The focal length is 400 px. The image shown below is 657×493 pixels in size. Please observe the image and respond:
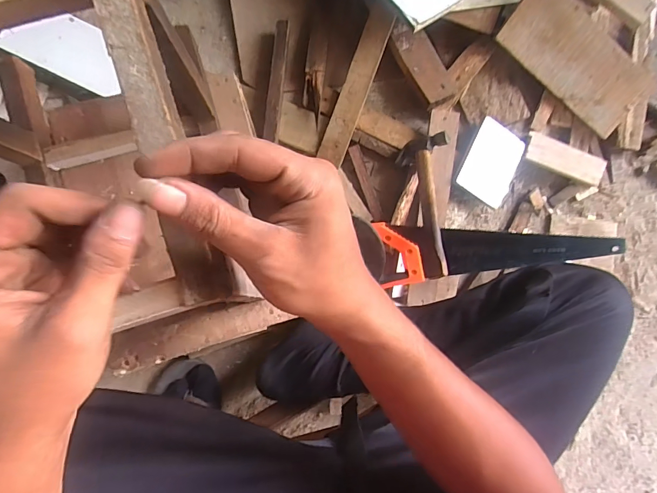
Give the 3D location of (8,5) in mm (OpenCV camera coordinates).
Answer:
(-199, -151, 270)

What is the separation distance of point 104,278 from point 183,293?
5.4cm

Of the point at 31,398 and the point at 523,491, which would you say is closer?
the point at 31,398

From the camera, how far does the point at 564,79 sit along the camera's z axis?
2.285 ft

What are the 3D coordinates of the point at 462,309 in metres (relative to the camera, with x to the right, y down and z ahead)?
(0.173, 0.081, 0.508)

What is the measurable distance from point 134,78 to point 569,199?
0.782 metres

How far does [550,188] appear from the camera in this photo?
75.7 centimetres

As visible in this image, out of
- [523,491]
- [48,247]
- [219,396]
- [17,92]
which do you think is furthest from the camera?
[219,396]

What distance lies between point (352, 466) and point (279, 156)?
1.065ft

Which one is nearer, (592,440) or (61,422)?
(61,422)

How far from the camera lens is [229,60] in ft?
2.422

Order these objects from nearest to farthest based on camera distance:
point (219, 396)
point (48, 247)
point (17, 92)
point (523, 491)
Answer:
point (48, 247) < point (523, 491) < point (17, 92) < point (219, 396)

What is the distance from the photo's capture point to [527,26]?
671mm

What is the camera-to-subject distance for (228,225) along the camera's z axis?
198 mm

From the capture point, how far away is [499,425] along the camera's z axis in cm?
28.4

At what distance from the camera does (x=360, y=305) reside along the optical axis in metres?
0.229

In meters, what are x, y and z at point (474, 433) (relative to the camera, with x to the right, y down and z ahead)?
(0.101, 0.129, 0.271)

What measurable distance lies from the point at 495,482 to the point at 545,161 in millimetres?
611

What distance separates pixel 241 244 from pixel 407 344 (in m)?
0.118

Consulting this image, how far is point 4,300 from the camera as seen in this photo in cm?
18.0

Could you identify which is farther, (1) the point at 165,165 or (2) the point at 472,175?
(2) the point at 472,175

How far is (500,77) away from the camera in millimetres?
724

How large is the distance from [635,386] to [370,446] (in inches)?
25.32
